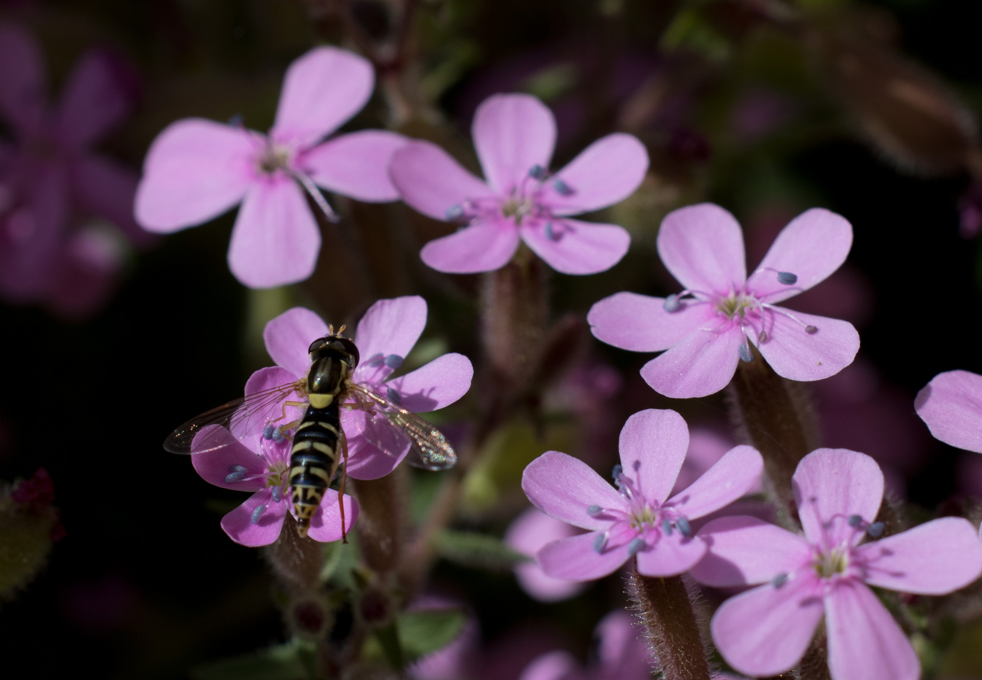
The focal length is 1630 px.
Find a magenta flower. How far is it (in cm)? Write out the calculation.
Pixel: (733, 304)
Opposite edges: (595, 335), (845, 259)
Size in pixels = √((845 − 595)² + (335 − 259)²) = 261 px
Physical size ≈ 1.2 cm
Distance = focal length × physical size ÷ size in pixels = 1630 × 1.2 ÷ 261 = 7.5 cm
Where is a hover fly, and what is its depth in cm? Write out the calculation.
Pixel: (319, 424)
Opposite edges: (174, 430), (441, 432)
Size in pixels = √((441 − 174)² + (432 − 430)²) = 267 px
Physical size ≈ 1.2 cm
Distance = focal length × physical size ÷ size in pixels = 1630 × 1.2 ÷ 267 = 7.3 cm
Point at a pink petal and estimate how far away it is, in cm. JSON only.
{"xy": [644, 322], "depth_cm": 7.7}
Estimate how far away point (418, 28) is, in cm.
9.4
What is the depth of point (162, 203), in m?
0.086
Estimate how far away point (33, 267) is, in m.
0.098
